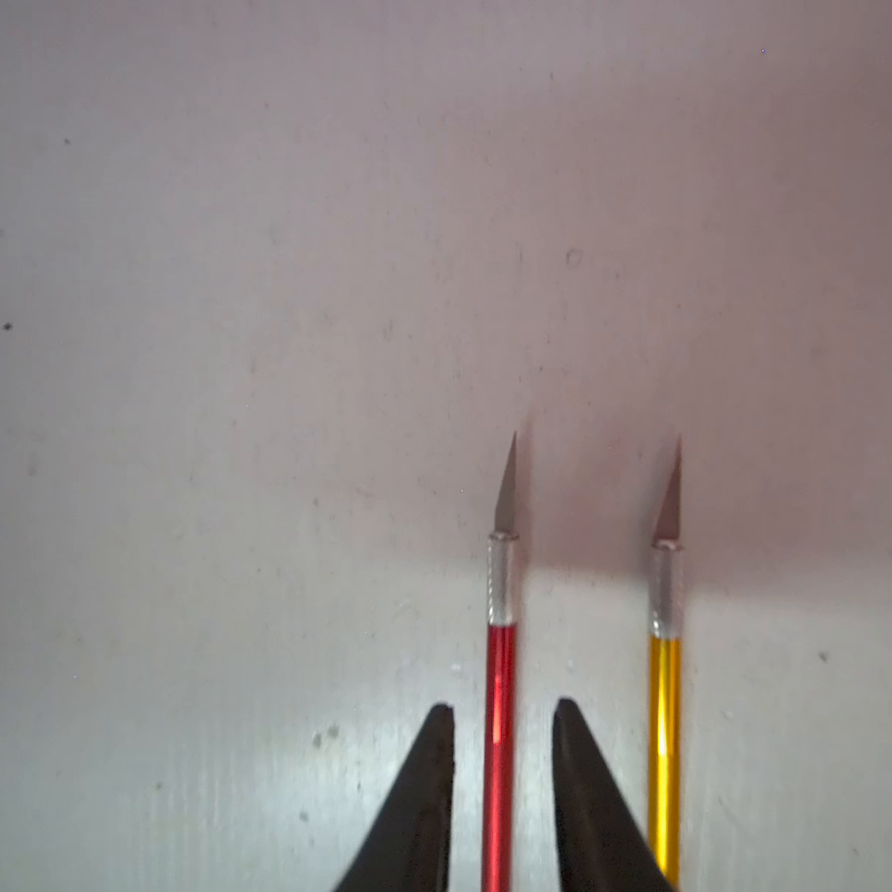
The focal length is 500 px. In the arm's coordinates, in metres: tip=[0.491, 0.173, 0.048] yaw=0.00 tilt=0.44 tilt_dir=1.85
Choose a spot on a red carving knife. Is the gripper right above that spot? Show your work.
Red carving knife: pixel (499, 696)
Spot straight below the gripper: (527, 649)
Gap right in the picture ~ -0.007 m
Gap up in the picture ~ -0.012 m
Picture right, in the arm's axes = (cos(yaw), sin(yaw)) = (cos(0.00), sin(0.00)) = (1.000, 0.000)
Picture up, in the arm's axes = (-sin(yaw), cos(yaw)) = (0.000, 1.000)
Move = gap right * picture right + gap up * picture up = -0.007 * (1.000, 0.000) + (-0.012) * (0.000, 1.000) = (-0.007, -0.012) m
Goal = tip + move = (0.491, 0.173) + (-0.007, -0.012) = (0.484, 0.161) m
Distance to move = sqrt((-0.007)**2 + (-0.012)**2) = 0.014 m
Lined up (within 0.02 m)? 0.014 < 0.02, so yes
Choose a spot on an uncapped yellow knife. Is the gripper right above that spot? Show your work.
Uncapped yellow knife: pixel (667, 719)
Spot straight below the gripper: (527, 649)
Gap right in the picture ~ 0.035 m
Gap up in the picture ~ -0.014 m
Picture right, in the arm's axes = (cos(yaw), sin(yaw)) = (cos(0.00), sin(0.00)) = (1.000, 0.000)
Picture up, in the arm's axes = (-sin(yaw), cos(yaw)) = (0.000, 1.000)
Move = gap right * picture right + gap up * picture up = 0.035 * (1.000, 0.000) + (-0.014) * (0.000, 1.000) = (0.035, -0.014) m
Goal = tip + move = (0.491, 0.173) + (0.035, -0.014) = (0.526, 0.159) m
Distance to move = sqrt(0.035**2 + (-0.014)**2) = 0.038 m
Lined up (within 0.02 m)? 0.038 >= 0.02, so no
